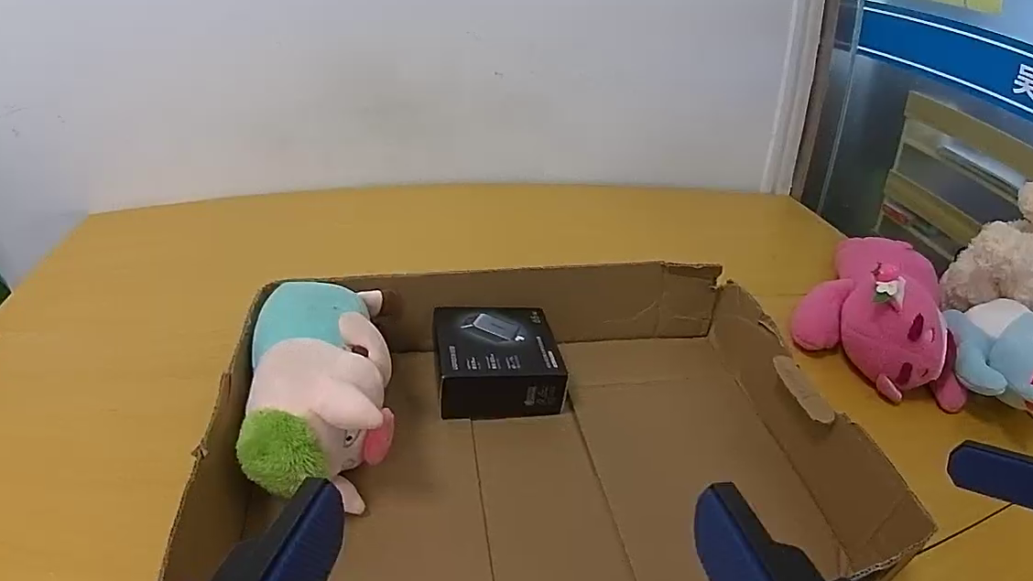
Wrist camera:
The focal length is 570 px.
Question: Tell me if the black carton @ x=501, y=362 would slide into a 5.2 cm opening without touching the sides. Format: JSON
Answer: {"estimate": false}

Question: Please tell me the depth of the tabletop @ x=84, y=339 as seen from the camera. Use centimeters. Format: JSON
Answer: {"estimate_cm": 49.3}

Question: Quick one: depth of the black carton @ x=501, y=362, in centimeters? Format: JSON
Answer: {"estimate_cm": 44.0}

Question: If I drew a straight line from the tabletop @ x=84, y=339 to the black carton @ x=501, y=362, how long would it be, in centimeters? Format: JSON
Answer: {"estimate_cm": 47.2}

